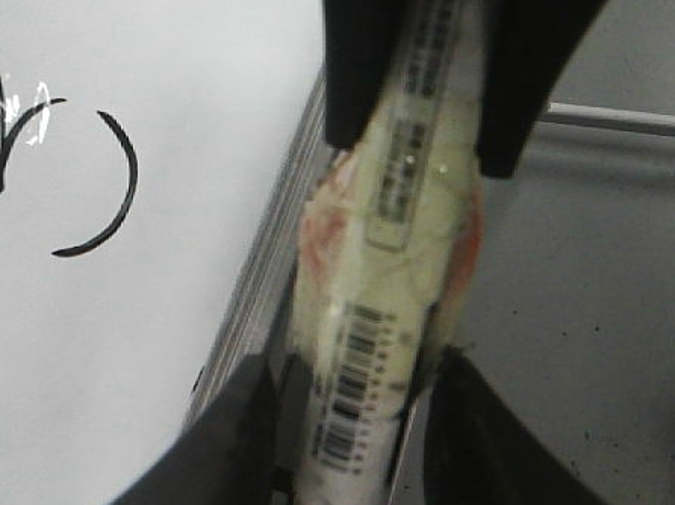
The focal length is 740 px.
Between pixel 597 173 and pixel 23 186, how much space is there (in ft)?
3.469

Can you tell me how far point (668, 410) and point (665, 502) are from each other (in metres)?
0.117

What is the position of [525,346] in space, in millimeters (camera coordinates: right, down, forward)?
(275, 137, 1099)

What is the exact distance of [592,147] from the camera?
3.857ft

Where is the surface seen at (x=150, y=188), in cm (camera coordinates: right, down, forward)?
(-6.5, -2.2, 25.9)

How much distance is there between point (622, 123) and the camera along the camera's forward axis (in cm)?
113.1

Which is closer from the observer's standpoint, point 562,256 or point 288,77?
point 288,77

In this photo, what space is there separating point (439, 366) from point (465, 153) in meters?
0.033

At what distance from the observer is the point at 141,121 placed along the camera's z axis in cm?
25.9

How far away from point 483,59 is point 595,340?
1059 millimetres

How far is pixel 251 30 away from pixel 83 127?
0.078 m

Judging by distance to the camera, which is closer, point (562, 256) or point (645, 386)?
point (645, 386)

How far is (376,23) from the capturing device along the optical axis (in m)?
0.086

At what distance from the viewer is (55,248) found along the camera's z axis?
0.240 metres

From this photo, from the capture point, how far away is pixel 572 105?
3.982ft

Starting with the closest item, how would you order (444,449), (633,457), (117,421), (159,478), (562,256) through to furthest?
(159,478) → (444,449) → (117,421) → (633,457) → (562,256)

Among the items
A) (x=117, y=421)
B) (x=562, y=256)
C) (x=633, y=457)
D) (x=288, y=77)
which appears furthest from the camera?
(x=562, y=256)

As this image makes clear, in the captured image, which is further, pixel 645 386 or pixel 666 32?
pixel 666 32

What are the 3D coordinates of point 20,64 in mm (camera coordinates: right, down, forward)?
(-101, -60, 237)

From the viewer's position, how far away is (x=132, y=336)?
25.4 centimetres

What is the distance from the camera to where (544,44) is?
0.085 m

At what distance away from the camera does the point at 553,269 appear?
3.692 feet
